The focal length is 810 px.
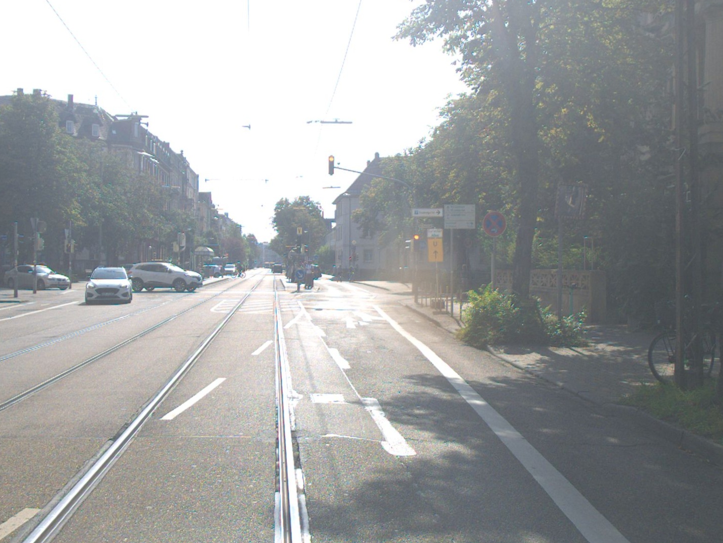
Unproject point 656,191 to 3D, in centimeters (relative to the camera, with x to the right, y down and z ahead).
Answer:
(828, -215, 2327)

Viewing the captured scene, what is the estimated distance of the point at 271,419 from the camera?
8.11 metres

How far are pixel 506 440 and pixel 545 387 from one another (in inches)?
164

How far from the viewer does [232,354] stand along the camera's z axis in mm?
14097

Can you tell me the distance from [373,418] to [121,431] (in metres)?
2.53

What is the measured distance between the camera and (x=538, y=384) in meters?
11.8

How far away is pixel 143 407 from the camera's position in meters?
8.71

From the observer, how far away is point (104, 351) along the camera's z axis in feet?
47.5

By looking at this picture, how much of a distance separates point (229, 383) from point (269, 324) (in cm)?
1048

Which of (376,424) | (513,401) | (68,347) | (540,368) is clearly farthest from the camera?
(68,347)

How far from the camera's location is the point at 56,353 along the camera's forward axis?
1410 centimetres

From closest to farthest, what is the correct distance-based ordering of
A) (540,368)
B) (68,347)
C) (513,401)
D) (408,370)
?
(513,401)
(408,370)
(540,368)
(68,347)

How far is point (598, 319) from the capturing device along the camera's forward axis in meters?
23.2

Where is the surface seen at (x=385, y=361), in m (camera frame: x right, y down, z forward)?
(0.41, 1.45, 13.80)

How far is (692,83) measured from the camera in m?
9.87

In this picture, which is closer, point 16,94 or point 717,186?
point 717,186

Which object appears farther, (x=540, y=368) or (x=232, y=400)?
(x=540, y=368)

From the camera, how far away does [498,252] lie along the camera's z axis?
3189 cm

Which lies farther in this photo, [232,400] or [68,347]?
[68,347]

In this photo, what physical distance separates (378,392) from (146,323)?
12.8 metres

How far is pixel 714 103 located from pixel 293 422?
2153 centimetres

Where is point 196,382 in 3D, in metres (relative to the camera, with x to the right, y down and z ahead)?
(-2.19, 1.41, 10.71)

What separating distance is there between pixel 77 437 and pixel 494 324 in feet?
39.9
